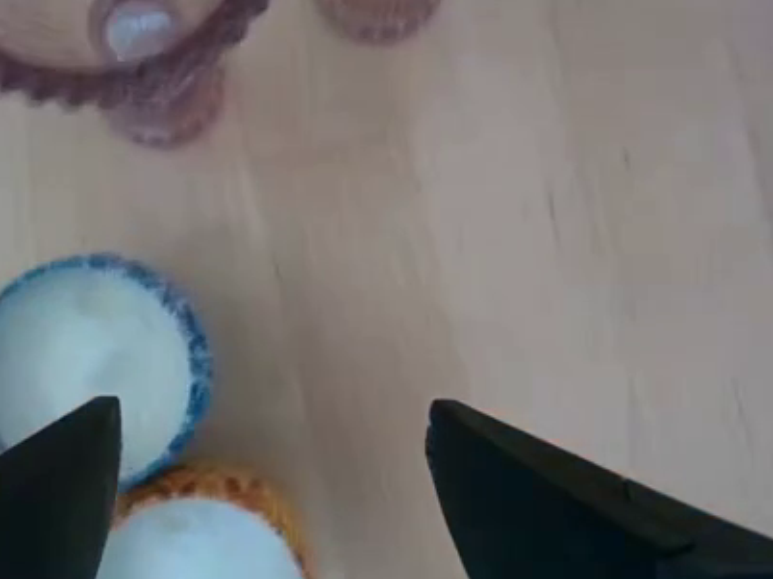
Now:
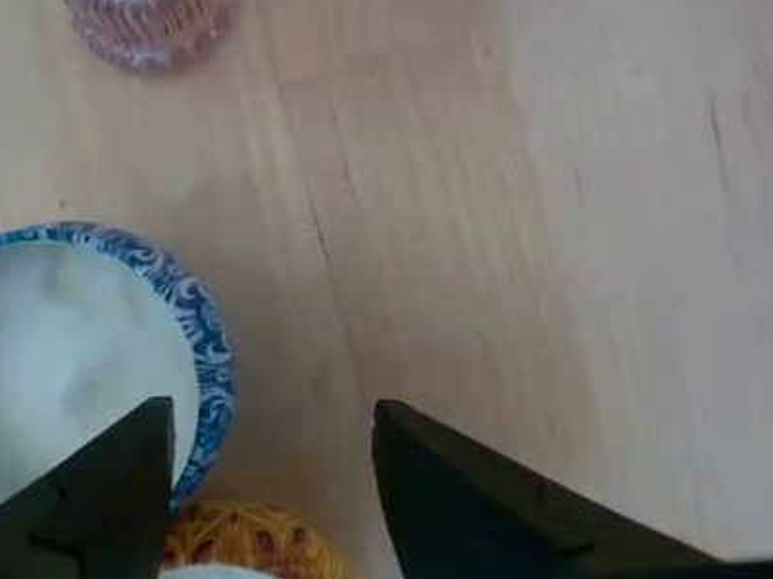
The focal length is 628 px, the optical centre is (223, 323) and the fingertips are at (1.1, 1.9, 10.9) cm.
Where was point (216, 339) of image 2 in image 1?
[202, 342]
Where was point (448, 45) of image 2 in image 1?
[372, 138]
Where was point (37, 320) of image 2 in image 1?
[77, 324]
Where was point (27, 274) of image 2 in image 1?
[68, 292]
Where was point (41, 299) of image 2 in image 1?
[81, 309]
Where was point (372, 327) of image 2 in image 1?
[313, 339]
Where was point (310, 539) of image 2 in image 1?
[265, 482]
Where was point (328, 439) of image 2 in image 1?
[280, 418]
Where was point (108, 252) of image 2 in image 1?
[130, 278]
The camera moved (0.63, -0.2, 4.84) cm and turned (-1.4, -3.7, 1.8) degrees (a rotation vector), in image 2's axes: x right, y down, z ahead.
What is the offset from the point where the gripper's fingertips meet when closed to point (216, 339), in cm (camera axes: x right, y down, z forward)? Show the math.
Same point in image 1: (202, 342)
Lens distortion: small
With the camera's turn undone = (202, 342) rotated by (1.4, 3.7, -1.8) degrees = (243, 327)
Shift in x = 243 - 216 = 27 px
Pixels from centre = 243 - 223 = 20 px
Depth = (focal length * move right - pixels from centre * move ahead) / shift = (628 * 0.63 - 20 * 4.84) / 27 = (395.64 - 96.8) / 27 = 298.84 / 27 = 11.1 cm
Right of the camera = (x - centre x) * depth / focal length = (216 - 223) * 11.1 / 628 = -0.1 cm
Down from the camera = (y - centre y) * depth / focal length = (339 - 323) * 11.1 / 628 = 0.3 cm
Offset = (right, down, depth) - fingertips = (-0.1, 0.3, 11.1) - (1.1, 1.9, 10.9) = (-1.2, -1.6, 0.2) cm
Would closing now pinch that exact spot? maybe
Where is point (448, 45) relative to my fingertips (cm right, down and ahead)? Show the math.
Same point in image 1: (372, 138)
Lens distortion: small
With the camera's turn undone = (372, 138) rotated by (1.4, 3.7, -1.8) degrees = (411, 112)
Shift in y = 112 - 45 = 67 px
Pixels from centre = 112 - 323 = -211 px
Depth = (focal length * move down - pixels from centre * move ahead) / shift = (628 * (-0.2) - (-211) * 4.84) / 67 = (-125.6 - (-1021.24)) / 67 = 895.64 / 67 = 13.4 cm
Right of the camera = (x - centre x) * depth / focal length = (448 - 223) * 13.4 / 628 = 4.8 cm
Down from the camera = (y - centre y) * depth / focal length = (45 - 323) * 13.4 / 628 = -5.9 cm
Offset = (right, down, depth) - fingertips = (4.8, -5.9, 13.4) - (1.1, 1.9, 10.9) = (3.7, -7.8, 2.5) cm
Would closing now pinch that exact spot? no
